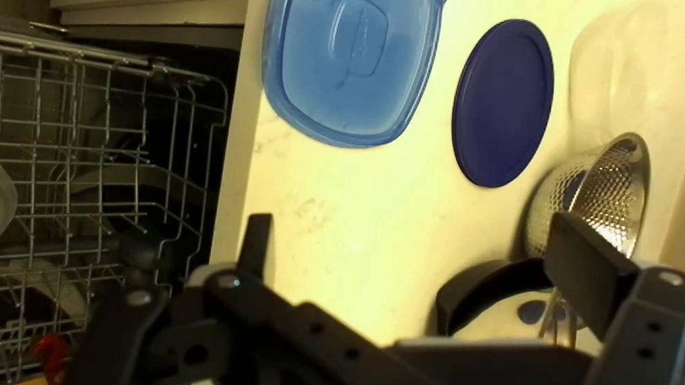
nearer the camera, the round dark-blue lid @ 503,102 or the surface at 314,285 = The surface at 314,285.
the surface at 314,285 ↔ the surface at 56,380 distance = 43 centimeters.
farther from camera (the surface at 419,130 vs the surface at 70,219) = The surface at 70,219.
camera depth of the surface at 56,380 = 64 centimeters.
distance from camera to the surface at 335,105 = 40 centimeters.
